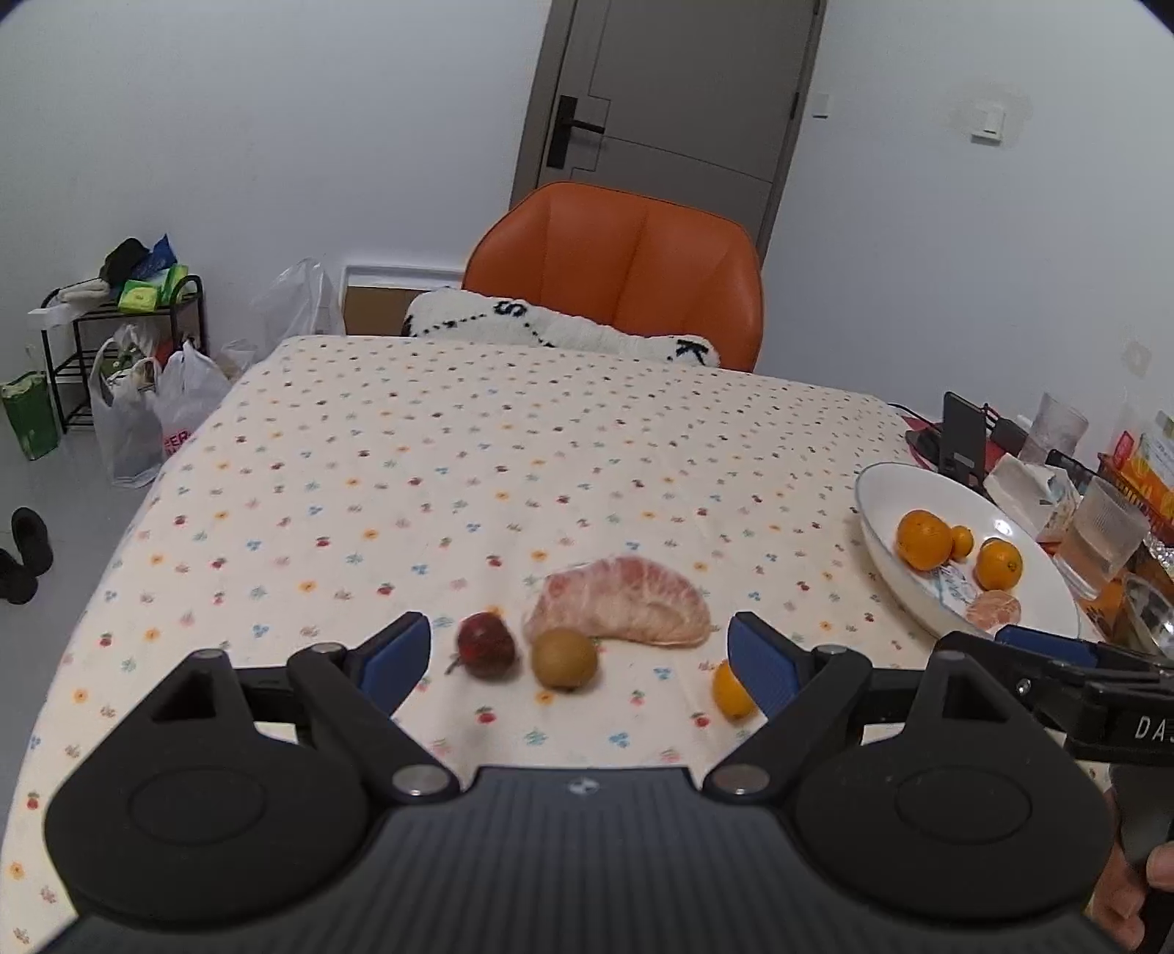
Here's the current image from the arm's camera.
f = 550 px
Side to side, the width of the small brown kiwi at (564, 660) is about 0.027 metres.
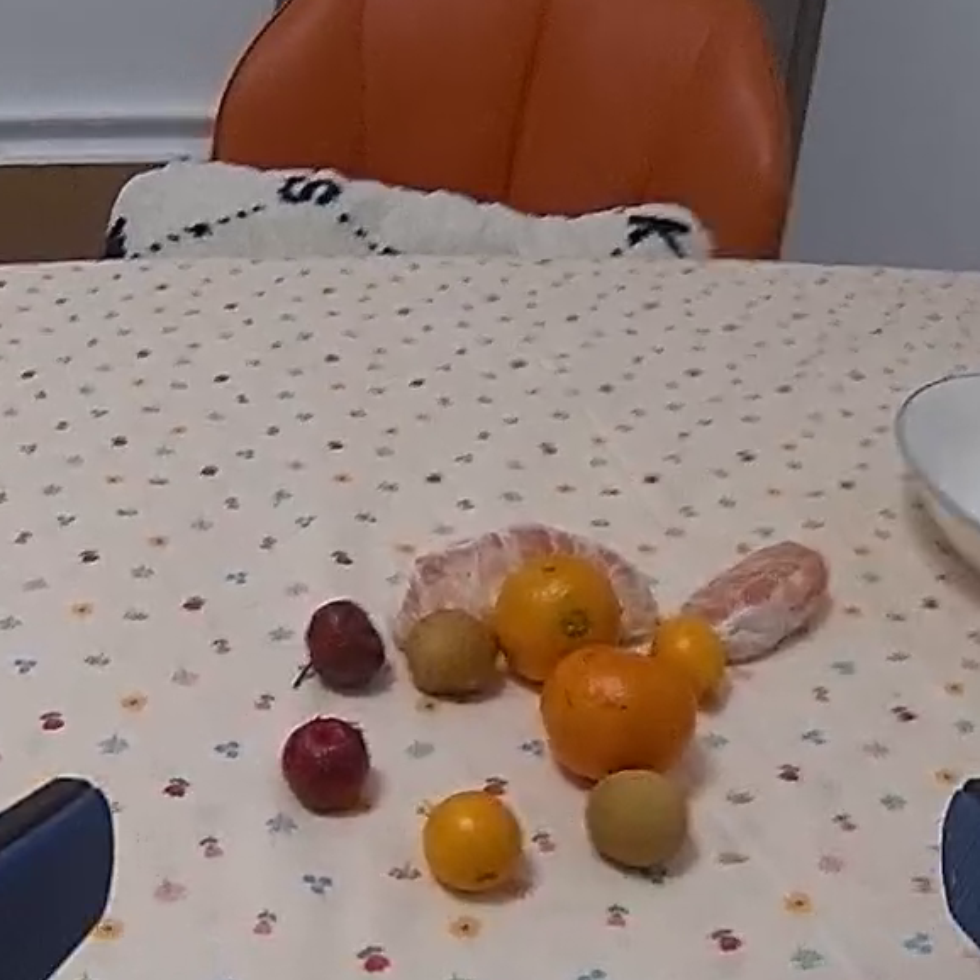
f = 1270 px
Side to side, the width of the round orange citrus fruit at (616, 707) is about 0.042 metres.
